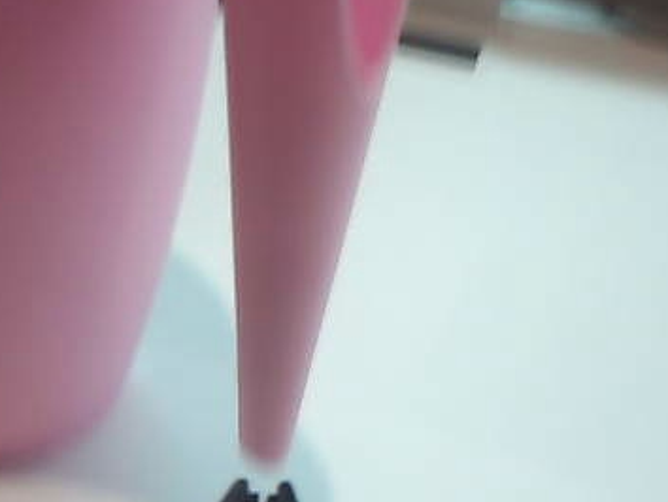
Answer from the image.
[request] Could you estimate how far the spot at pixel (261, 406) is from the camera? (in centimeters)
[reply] Depth: 19.7 cm.
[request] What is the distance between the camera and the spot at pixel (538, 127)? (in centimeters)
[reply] The spot at pixel (538, 127) sits about 51.2 cm away.
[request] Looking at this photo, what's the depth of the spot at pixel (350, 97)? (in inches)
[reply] It's roughly 5.9 in from the lens.
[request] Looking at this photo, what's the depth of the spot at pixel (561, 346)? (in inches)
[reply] About 13.3 in.
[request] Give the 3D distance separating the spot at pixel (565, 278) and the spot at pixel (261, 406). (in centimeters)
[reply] It's about 21.7 cm.
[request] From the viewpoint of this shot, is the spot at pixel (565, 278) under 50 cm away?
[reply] Yep
